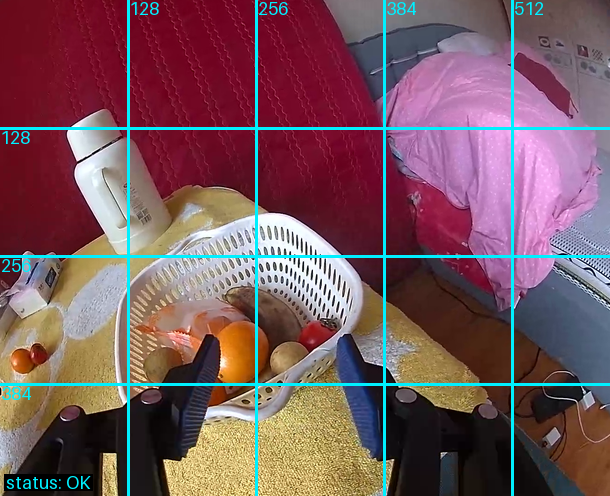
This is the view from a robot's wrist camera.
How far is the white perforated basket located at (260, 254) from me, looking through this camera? ~0.267 metres
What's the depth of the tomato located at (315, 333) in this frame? ~0.182 metres
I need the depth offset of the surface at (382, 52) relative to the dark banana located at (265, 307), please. ~0.958 metres
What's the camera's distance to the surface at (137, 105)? ~0.702 metres
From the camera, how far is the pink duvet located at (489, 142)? ~0.719 metres
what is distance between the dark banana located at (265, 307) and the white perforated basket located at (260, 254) ~0.061 metres
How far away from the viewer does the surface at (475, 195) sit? ~0.807 metres
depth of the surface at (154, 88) ~0.712 metres
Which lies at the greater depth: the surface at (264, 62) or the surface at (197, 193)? the surface at (264, 62)
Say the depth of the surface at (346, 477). ~0.128 metres
